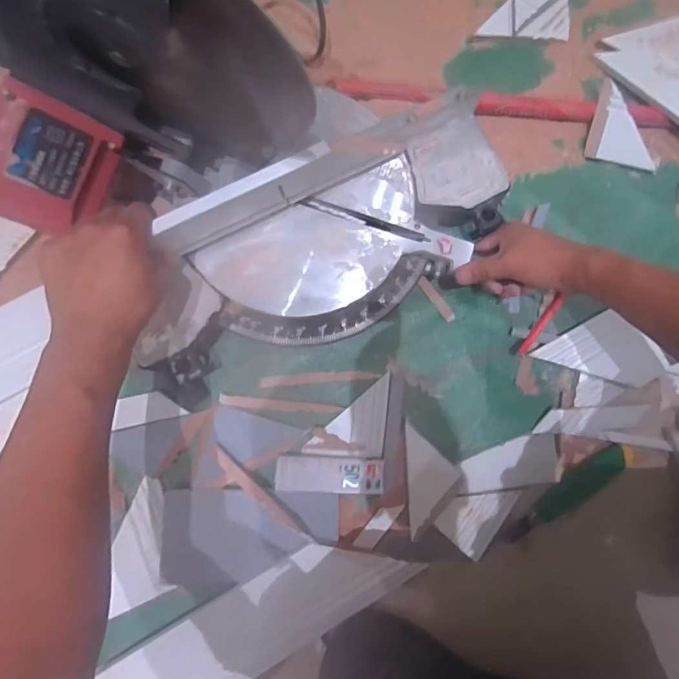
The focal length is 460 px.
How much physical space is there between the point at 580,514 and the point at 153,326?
55.0cm

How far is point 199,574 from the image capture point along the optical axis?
55.5cm

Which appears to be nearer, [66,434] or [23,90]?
[66,434]

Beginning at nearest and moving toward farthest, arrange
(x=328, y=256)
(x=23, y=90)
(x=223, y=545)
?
(x=23, y=90)
(x=328, y=256)
(x=223, y=545)

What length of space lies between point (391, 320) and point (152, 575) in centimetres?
39.8

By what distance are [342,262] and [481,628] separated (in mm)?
474

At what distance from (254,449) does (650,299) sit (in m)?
0.445

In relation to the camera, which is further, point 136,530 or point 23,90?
point 136,530

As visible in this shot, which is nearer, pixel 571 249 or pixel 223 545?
pixel 571 249

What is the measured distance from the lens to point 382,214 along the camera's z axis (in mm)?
499

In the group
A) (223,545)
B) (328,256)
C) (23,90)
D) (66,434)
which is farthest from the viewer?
(223,545)

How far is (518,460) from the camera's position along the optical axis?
55.1 centimetres

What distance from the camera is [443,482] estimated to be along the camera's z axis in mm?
549

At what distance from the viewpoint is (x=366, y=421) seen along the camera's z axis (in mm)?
563

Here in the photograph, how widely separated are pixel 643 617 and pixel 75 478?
63.7 centimetres

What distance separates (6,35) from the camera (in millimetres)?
309

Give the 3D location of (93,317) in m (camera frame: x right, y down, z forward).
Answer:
(-0.184, -0.018, 0.363)

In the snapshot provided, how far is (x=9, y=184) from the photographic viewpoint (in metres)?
0.390

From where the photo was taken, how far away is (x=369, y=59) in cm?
59.3

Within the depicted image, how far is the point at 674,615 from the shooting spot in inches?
21.65

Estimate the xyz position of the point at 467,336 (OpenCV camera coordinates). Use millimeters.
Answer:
(163, -6, 570)

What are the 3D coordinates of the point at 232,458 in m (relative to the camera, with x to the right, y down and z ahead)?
(-0.122, 0.136, 0.561)

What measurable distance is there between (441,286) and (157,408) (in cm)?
37.0
